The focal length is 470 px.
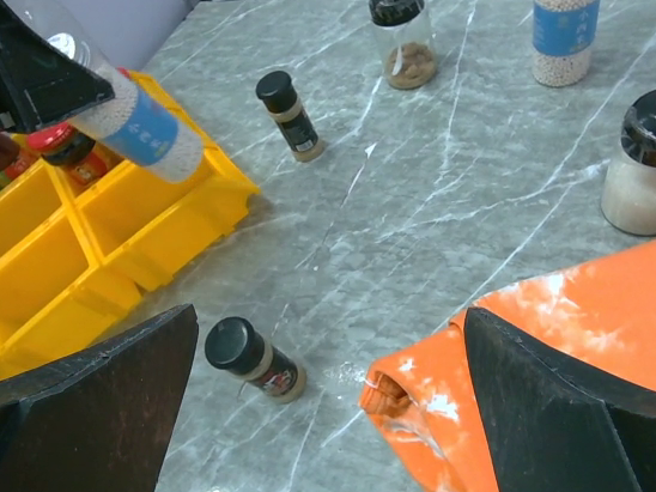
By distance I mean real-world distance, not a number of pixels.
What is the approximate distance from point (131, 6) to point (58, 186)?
45.6 centimetres

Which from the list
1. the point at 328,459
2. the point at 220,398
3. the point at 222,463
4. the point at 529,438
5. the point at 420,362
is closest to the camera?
the point at 529,438

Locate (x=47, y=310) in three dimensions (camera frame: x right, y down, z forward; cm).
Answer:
(-27.7, 6.4, 46.8)

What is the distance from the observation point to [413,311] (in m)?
0.424

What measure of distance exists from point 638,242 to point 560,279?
0.096 metres

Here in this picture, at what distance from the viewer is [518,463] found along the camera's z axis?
0.323 feet

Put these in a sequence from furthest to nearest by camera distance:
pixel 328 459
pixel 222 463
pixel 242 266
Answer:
1. pixel 242 266
2. pixel 222 463
3. pixel 328 459

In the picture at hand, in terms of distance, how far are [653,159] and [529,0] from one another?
37.4 cm

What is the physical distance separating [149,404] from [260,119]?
1.891 feet

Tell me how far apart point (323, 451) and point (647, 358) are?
25.2 cm

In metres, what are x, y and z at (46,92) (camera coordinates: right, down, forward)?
(-0.192, -0.104, 0.328)

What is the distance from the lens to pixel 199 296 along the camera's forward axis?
1.705ft

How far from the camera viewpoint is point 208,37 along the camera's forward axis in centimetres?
82.1

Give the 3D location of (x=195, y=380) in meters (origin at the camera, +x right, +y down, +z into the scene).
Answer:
(-0.131, 0.133, 0.465)

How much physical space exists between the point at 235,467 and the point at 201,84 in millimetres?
574

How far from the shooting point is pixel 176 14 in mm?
936

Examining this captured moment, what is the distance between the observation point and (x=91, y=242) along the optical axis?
50.0 cm

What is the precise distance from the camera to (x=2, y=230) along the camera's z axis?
622 mm

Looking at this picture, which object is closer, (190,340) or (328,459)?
(190,340)

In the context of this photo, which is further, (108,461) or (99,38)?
(99,38)

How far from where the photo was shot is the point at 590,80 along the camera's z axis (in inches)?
19.49

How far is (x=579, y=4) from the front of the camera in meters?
0.428

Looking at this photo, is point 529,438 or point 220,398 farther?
point 220,398
